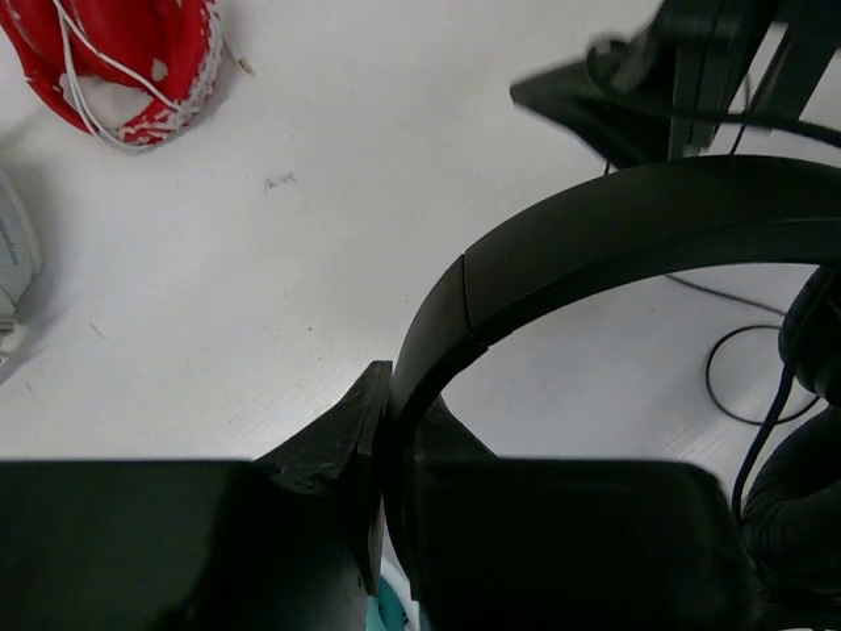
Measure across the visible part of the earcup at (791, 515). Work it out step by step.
Actual size ≈ 4.2 cm
Edge pixels: (791, 434), (791, 590)
Size in pixels = 590 − 434 = 156 px
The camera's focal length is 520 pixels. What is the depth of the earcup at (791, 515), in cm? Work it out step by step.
Distance = focal length × actual size ÷ size in pixels = 520 × 4.2 ÷ 156 = 14.0 cm
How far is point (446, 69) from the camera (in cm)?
39.4
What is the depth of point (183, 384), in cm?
37.4
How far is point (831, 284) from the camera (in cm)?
9.9
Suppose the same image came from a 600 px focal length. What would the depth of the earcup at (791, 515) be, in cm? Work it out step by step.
Distance = focal length × actual size ÷ size in pixels = 600 × 4.2 ÷ 156 = 16.2 cm
